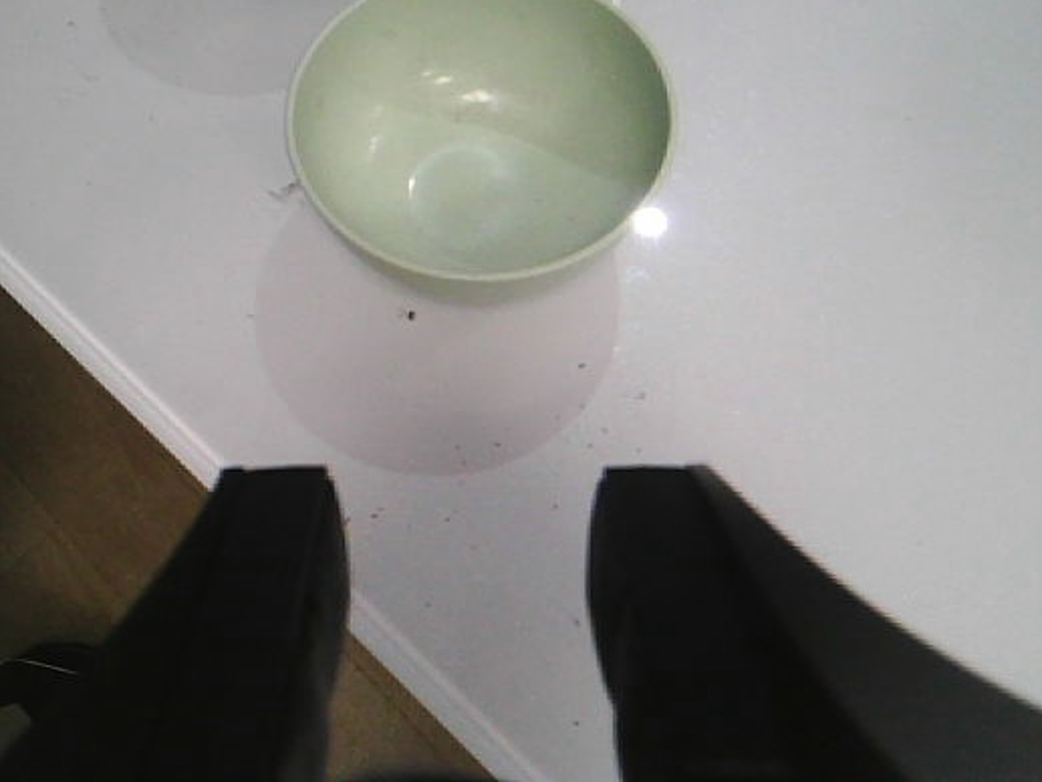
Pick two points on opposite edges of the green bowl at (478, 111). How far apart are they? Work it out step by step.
Physical size ≈ 12.8 cm
Edge pixels: (289, 123), (668, 123)
Size in pixels = 668 - 289 = 379 px
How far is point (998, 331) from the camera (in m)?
0.36
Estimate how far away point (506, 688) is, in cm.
30.8
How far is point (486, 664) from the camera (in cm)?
31.1
